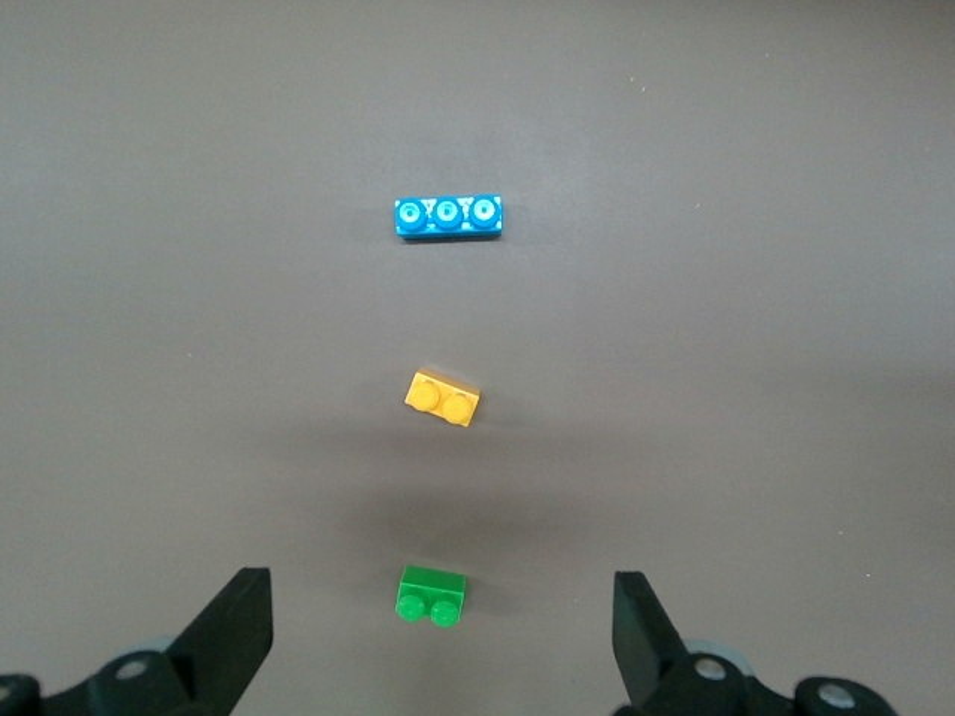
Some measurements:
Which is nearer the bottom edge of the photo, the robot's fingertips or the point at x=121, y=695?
the point at x=121, y=695
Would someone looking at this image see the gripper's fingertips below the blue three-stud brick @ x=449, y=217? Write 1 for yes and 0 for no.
1
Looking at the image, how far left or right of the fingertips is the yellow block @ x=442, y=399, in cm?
left 2.6
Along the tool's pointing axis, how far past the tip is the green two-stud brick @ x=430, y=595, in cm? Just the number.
36.8
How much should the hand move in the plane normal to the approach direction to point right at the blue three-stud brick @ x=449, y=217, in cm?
left 1.8, then up 15.9
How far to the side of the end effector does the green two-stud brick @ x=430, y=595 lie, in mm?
left 39
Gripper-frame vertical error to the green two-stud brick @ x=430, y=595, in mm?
down 191
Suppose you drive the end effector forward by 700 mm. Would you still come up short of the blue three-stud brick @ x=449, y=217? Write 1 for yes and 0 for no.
0
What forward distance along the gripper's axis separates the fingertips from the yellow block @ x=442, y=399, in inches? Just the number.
14.2
